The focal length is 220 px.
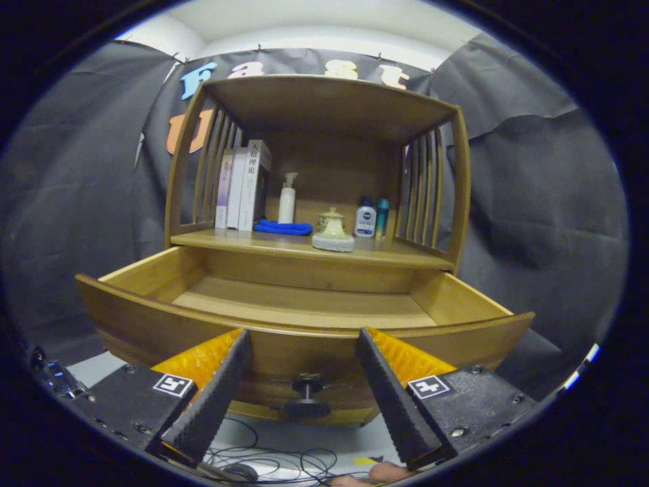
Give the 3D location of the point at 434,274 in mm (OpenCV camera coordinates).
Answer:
(217, 68, 386)

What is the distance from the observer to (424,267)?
13.76 inches

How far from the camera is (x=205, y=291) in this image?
36.4 centimetres

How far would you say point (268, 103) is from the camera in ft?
1.326

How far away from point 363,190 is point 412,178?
16.6 centimetres

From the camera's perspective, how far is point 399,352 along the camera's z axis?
0.105 metres

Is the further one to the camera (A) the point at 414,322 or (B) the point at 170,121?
(B) the point at 170,121

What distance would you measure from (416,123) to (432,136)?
6.5 centimetres

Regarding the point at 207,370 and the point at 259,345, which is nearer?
the point at 207,370

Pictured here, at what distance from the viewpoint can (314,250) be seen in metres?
0.358

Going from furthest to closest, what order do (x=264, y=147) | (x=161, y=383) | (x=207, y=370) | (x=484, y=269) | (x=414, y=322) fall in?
1. (x=484, y=269)
2. (x=264, y=147)
3. (x=414, y=322)
4. (x=207, y=370)
5. (x=161, y=383)

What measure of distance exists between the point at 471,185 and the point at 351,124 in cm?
69.1

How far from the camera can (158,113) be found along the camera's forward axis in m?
0.699

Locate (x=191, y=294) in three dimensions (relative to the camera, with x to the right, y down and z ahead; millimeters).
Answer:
(-246, 109, 340)

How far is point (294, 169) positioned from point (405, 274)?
0.476 metres

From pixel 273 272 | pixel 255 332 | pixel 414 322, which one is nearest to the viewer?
pixel 255 332

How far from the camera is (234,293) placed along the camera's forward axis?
0.382 m

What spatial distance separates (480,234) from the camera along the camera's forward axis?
2.574 ft

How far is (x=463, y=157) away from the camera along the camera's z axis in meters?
0.327

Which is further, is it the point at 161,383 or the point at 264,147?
the point at 264,147

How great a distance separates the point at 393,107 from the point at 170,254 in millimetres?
571

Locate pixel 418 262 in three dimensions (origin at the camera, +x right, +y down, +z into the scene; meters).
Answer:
(0.162, 0.037, 0.351)

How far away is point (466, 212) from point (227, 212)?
1.748 ft
